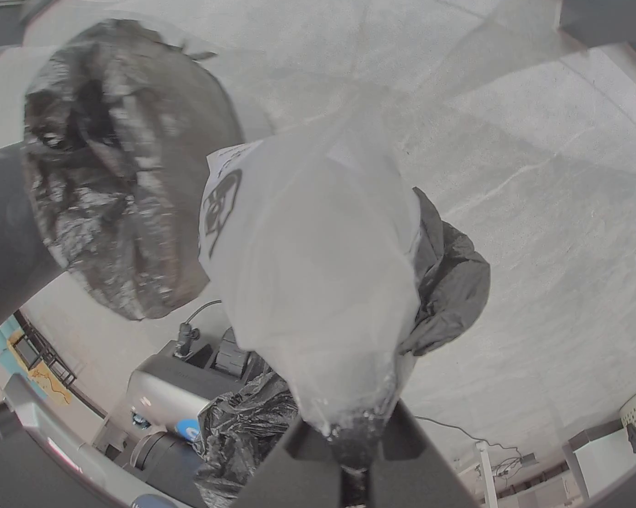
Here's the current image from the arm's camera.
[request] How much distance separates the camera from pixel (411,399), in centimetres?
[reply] 57.0 centimetres.
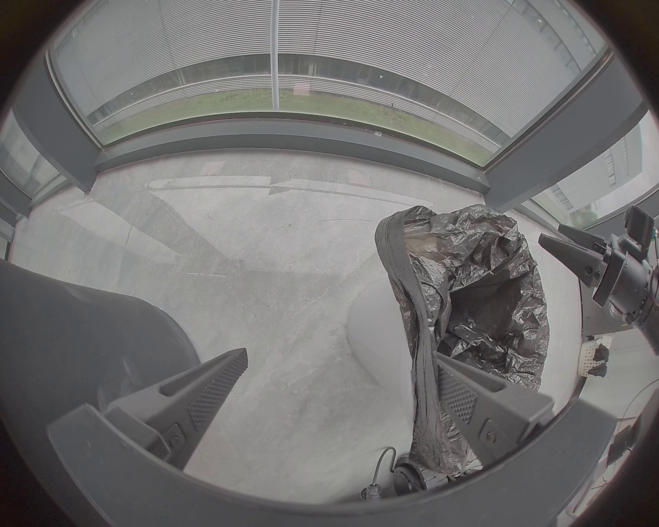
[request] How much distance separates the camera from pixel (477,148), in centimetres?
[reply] 40.5 centimetres.
